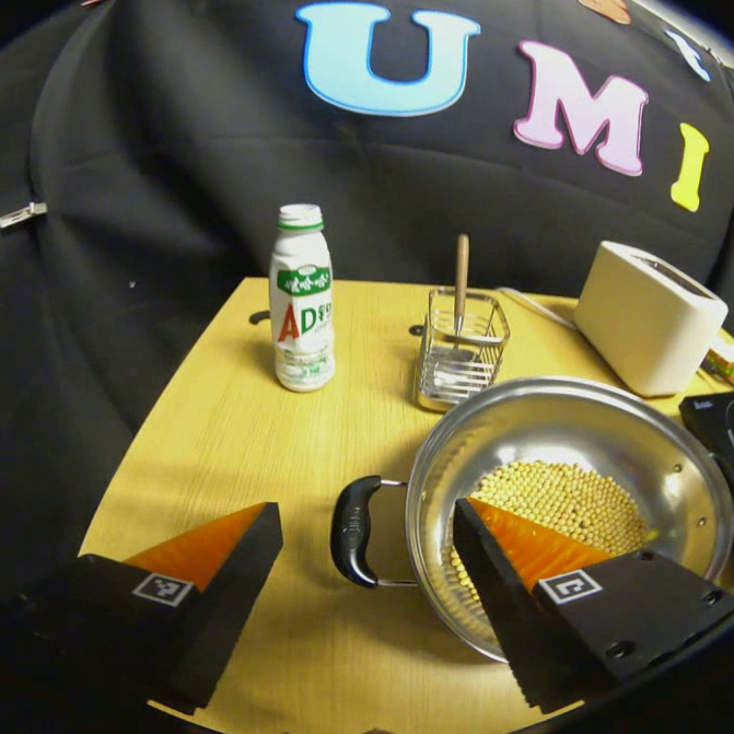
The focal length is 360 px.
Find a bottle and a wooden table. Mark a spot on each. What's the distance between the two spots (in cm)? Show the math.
Bottle: pixel (301, 298), depth ≈ 28.7 cm
Wooden table: pixel (234, 429), depth ≈ 29.5 cm
Difference across the image ≈ 14.5 cm
Depth difference = 29.5 - 28.7 = 0.8 cm
Total distance = √(difference across the image² + depth difference²) = √(14.5² + 0.8²) = 14.5 cm
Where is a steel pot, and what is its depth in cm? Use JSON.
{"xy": [573, 451], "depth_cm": 27.5}
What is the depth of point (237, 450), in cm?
27.6
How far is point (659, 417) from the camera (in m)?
0.233
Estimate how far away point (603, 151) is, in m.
0.524
